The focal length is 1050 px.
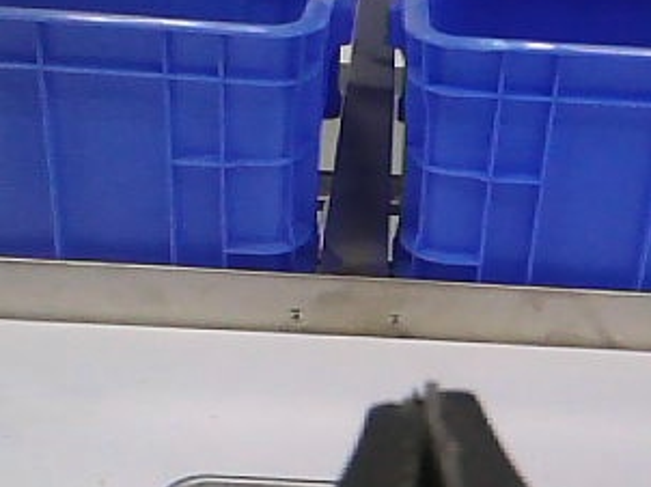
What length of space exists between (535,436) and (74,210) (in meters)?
0.275

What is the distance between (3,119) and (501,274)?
276 mm

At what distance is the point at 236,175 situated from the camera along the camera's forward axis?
567 millimetres

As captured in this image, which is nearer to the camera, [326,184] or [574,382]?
[574,382]

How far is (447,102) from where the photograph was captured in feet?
1.733

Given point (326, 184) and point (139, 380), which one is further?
point (326, 184)

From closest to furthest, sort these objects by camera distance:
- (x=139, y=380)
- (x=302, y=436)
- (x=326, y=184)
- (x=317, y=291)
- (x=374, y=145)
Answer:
(x=302, y=436)
(x=139, y=380)
(x=317, y=291)
(x=326, y=184)
(x=374, y=145)

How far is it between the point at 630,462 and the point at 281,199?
225 mm

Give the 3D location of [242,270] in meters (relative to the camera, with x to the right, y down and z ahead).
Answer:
(-0.045, 0.015, 0.587)

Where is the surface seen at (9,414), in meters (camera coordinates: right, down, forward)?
(-0.147, 0.080, 0.521)

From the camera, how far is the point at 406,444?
3.97 inches

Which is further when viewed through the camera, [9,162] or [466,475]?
[9,162]

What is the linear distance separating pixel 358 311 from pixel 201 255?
93 millimetres

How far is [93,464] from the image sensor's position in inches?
19.08

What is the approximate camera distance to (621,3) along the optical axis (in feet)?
2.484

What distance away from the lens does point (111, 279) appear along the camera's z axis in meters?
0.596

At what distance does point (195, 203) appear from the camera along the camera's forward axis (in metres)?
0.578

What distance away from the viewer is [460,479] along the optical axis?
9.4 cm

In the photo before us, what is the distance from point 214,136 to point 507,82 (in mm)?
155

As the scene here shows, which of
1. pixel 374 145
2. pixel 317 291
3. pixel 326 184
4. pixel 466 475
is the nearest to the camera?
pixel 466 475

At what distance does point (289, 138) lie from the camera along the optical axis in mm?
554

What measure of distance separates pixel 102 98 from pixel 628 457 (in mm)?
315

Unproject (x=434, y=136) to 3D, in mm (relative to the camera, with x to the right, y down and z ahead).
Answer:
(56, -55, 541)
